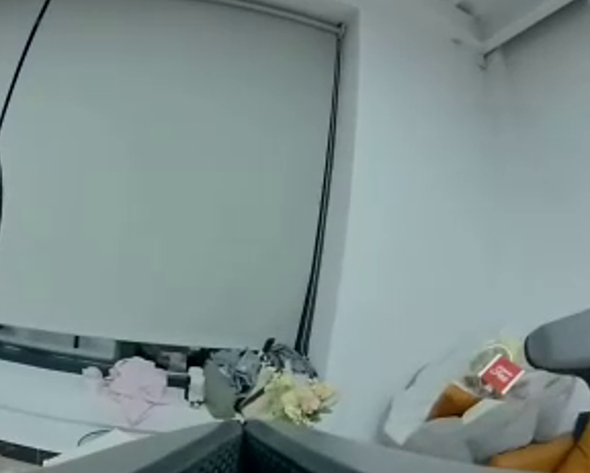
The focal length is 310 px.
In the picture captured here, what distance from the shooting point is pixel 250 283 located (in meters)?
1.512

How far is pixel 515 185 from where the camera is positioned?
177.8cm

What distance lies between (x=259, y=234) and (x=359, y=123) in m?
0.744

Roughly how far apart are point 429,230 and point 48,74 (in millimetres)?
2158

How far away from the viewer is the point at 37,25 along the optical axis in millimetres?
1229

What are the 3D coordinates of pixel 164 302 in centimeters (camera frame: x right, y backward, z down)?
(-61.4, -135.4, 30.7)

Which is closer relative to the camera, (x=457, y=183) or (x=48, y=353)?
(x=48, y=353)

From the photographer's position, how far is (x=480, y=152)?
5.928 ft

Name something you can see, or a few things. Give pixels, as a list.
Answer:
- tea bag (496,371)

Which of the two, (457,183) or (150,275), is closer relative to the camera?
(150,275)

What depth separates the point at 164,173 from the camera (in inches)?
55.13

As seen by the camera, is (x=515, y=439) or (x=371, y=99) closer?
(x=515, y=439)

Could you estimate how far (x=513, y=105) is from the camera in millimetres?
1819

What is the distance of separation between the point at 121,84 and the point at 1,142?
69.1 cm

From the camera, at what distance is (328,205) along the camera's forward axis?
1.669 metres

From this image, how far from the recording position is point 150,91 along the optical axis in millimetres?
1411

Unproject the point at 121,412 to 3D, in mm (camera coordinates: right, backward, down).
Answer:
(-716, -1041, 740)

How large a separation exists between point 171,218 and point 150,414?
2.978 ft
